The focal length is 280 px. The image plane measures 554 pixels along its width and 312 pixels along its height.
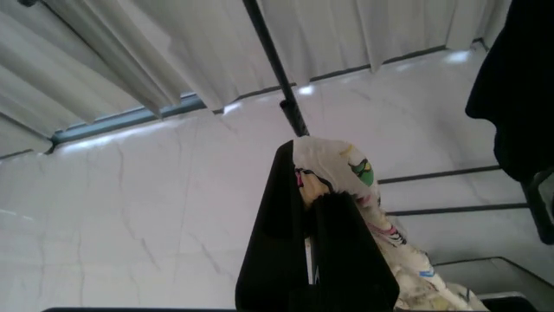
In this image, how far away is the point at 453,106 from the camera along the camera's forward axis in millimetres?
1302

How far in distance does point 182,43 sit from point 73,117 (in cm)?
111.2

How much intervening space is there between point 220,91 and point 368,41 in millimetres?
847

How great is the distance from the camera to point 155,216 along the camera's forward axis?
155.3 cm

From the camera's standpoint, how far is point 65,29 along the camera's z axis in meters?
1.216

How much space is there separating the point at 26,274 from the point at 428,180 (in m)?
2.243

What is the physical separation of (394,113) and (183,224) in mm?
1207

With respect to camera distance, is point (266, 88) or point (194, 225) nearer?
point (194, 225)

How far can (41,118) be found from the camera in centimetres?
189.9

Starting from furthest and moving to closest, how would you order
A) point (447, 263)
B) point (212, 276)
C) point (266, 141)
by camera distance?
point (266, 141)
point (212, 276)
point (447, 263)

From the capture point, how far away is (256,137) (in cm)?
158.4

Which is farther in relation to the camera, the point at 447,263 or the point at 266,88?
the point at 266,88

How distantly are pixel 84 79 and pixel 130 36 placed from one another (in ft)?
1.649

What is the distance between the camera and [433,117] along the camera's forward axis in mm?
1311

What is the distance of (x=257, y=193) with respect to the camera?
4.609 feet

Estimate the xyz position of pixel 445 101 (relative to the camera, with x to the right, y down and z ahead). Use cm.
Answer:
(80.6, -26.5, 132.6)

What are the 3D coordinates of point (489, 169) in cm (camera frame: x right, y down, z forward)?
(86.5, 4.7, 112.7)

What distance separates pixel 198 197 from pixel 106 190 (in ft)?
2.253

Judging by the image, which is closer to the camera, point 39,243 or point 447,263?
point 447,263

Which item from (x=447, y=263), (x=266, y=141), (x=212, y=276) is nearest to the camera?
(x=447, y=263)

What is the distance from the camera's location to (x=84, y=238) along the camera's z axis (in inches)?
64.28

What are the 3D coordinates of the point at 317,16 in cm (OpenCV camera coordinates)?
(19.8, -66.7, 132.7)

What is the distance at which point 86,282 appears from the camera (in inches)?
58.46
